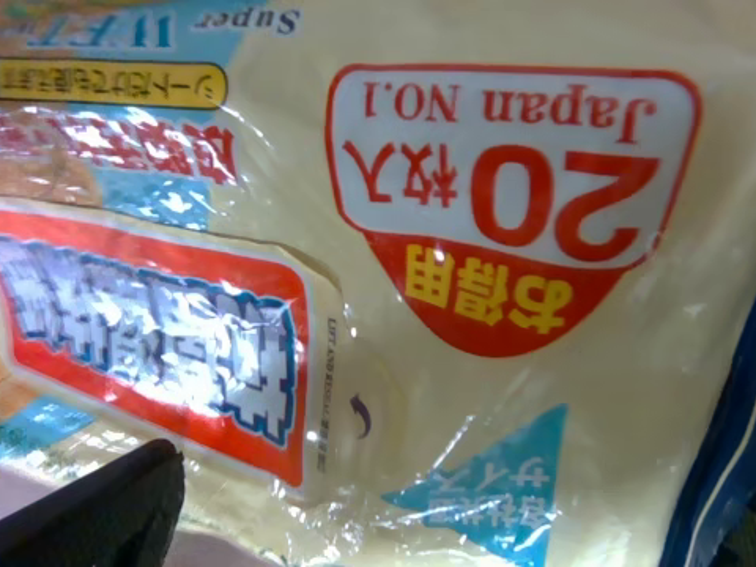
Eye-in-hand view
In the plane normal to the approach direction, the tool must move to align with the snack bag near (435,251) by 0.002 m right and 0.038 m up.
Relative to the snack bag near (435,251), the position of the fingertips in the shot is lower.
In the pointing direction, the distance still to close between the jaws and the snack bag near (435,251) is 0.014 m.
